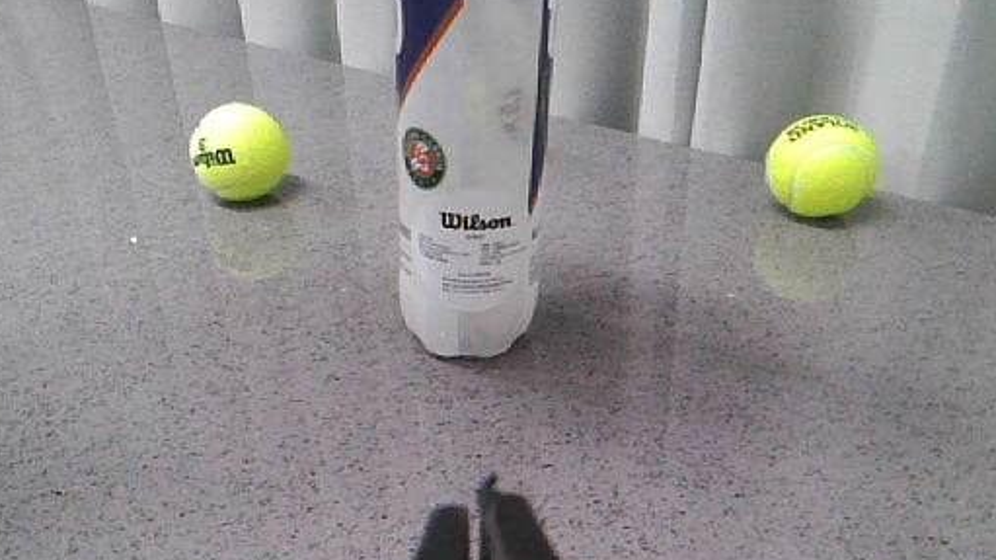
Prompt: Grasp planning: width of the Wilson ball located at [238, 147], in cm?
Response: 6.7 centimetres

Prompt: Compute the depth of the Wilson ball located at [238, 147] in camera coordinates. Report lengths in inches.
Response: 25.8 inches

